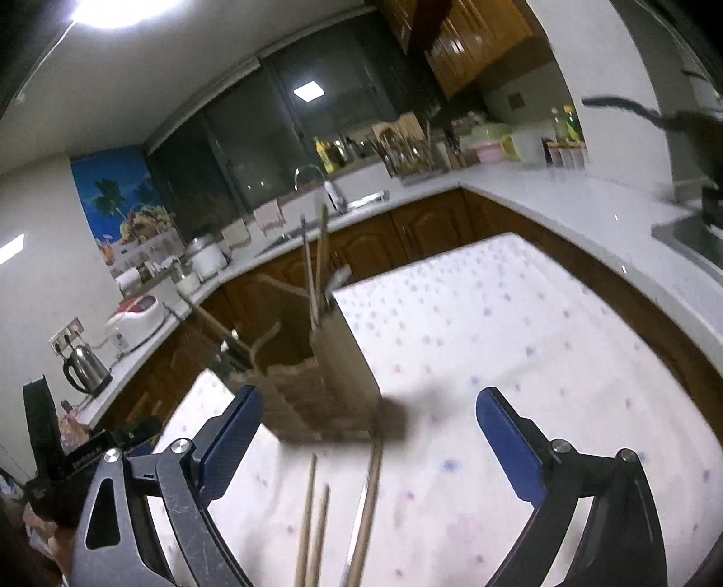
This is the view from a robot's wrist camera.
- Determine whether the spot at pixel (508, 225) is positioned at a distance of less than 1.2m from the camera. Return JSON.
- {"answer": true}
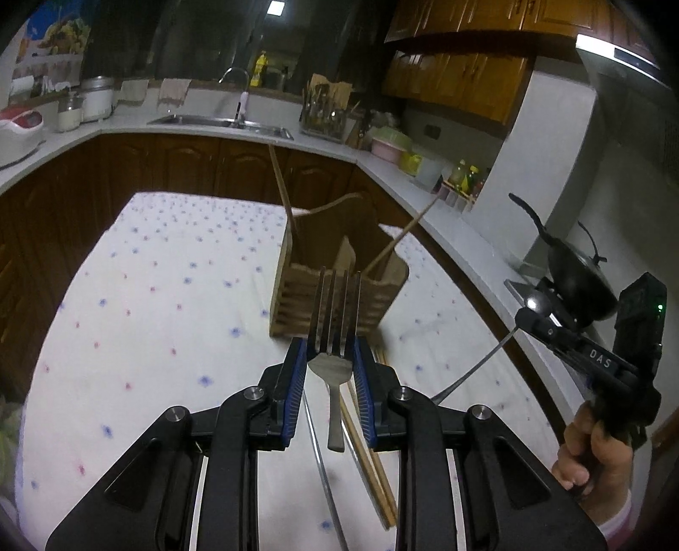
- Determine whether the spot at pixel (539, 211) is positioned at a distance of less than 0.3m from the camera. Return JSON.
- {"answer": false}
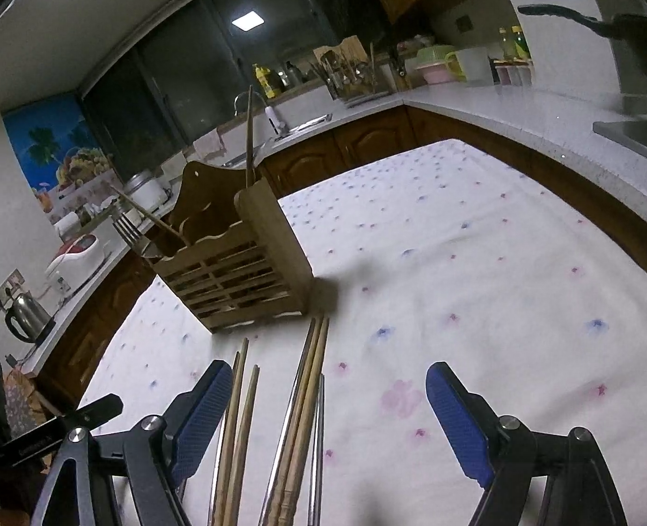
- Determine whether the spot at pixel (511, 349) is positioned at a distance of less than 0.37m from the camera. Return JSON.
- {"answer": true}
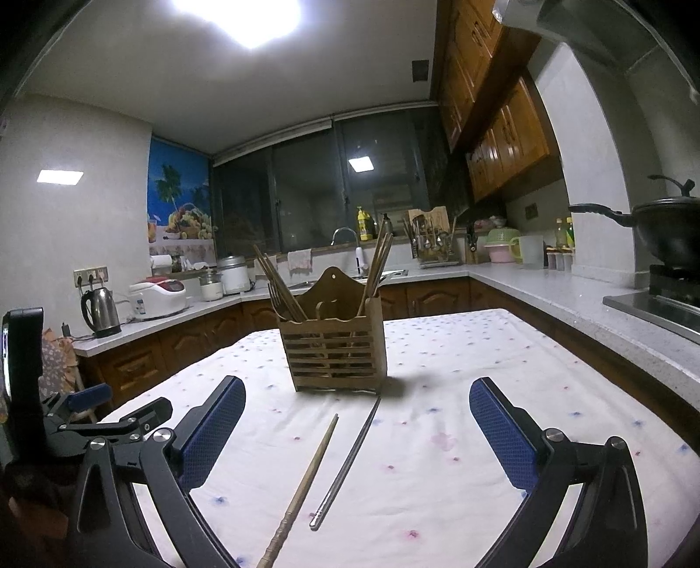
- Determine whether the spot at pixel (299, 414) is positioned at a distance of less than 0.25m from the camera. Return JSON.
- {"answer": false}
